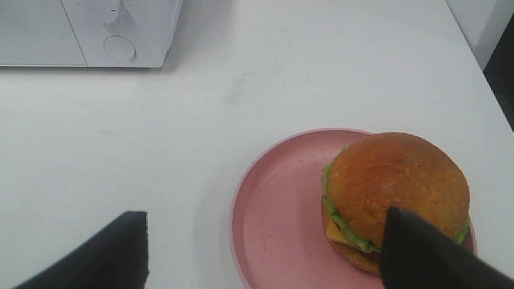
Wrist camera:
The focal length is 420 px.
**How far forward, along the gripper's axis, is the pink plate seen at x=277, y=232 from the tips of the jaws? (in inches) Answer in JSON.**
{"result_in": 8.7}

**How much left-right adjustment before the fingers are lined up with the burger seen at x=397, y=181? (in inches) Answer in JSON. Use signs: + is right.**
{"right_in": 3.8}

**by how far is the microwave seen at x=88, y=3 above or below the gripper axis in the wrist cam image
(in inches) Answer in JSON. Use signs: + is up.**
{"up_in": 1.5}

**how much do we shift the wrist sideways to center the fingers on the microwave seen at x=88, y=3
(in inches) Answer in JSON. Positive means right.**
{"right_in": -6.8}

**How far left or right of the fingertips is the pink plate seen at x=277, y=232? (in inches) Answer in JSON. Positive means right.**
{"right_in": 0.6}

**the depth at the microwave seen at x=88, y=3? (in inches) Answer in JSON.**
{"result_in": 17.0}

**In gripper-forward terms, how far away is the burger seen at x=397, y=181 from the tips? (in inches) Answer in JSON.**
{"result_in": 6.5}

